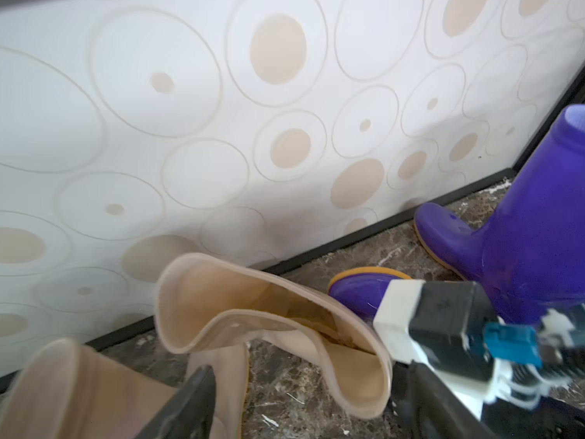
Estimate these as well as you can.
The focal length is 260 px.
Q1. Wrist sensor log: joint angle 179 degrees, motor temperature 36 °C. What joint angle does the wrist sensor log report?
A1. The reported joint angle is 179 degrees.

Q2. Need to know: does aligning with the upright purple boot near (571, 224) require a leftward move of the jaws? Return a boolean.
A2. False

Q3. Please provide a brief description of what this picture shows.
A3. Beige and purple boots are on a dark, mottled surface beside a wall patterned with circles and ovals, with robotic gripper parts in view.

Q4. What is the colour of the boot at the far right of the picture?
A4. Purple

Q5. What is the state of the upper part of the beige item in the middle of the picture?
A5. Bent over, with its opening visible

